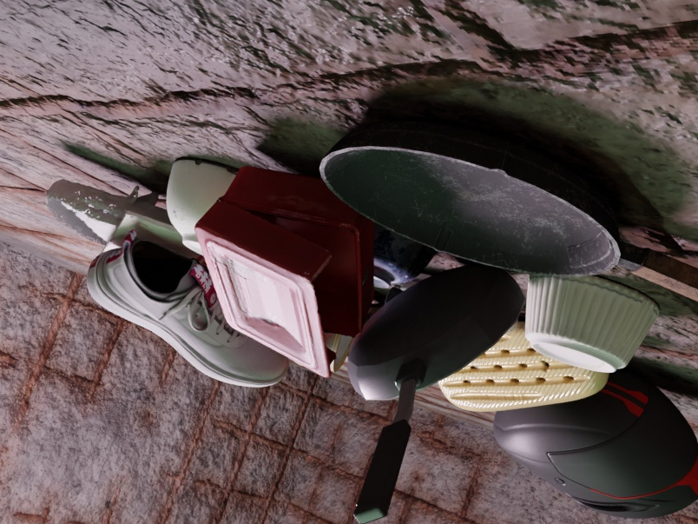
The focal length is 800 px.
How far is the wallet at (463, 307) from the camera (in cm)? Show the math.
Edges: (385, 304), (523, 304)
Real span across the view ~ 15.1 cm
Apparent span = 523 - 385 = 138 px
Depth = focal length * real span / apparent span = 800 * 15.1 / 138 = 87.5 cm
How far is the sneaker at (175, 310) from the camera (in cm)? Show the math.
Edges: (99, 254), (286, 375)
Real span across the view ~ 25.7 cm
Apparent span = sqrt((286 - 99)**2 + (375 - 254)**2) = 223 px
Depth = focal length * real span / apparent span = 800 * 25.7 / 223 = 92.2 cm
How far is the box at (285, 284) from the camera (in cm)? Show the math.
Edges: (200, 218), (368, 310)
Real span across the view ~ 16.8 cm
Apparent span = sqrt((368 - 200)**2 + (310 - 218)**2) = 192 px
Depth = focal length * real span / apparent span = 800 * 16.8 / 192 = 70.0 cm
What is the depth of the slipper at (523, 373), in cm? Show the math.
Edges: (443, 395), (608, 375)
Real span across the view ~ 19.6 cm
Apparent span = sqrt((608 - 443)**2 + (395 - 375)**2) = 166 px
Depth = focal length * real span / apparent span = 800 * 19.6 / 166 = 94.5 cm
